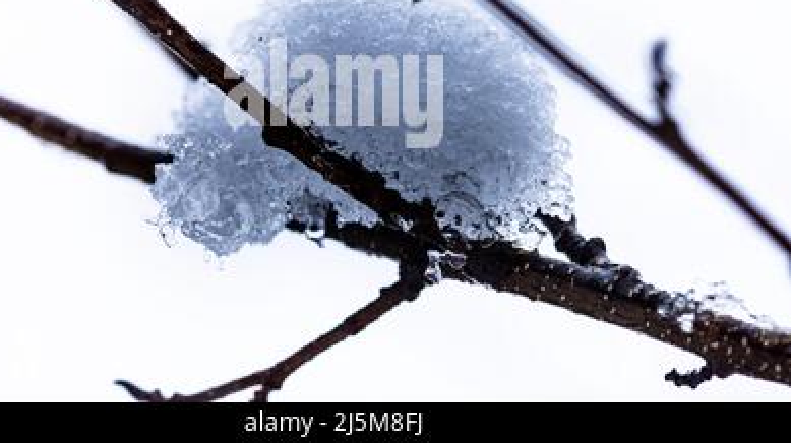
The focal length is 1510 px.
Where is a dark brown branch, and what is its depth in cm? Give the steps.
Position in the image: (299, 356)
Edges: (141, 401), (421, 287)
Span in the image = √((421 − 141)² + (401 − 287)²) = 302 px
Actual span ≈ 3.9 cm
Distance = focal length × actual span ÷ span in the image = 1510 × 3.9 ÷ 302 = 19.5 cm
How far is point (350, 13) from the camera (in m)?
0.200
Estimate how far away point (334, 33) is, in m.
0.197
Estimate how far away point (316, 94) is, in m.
0.194
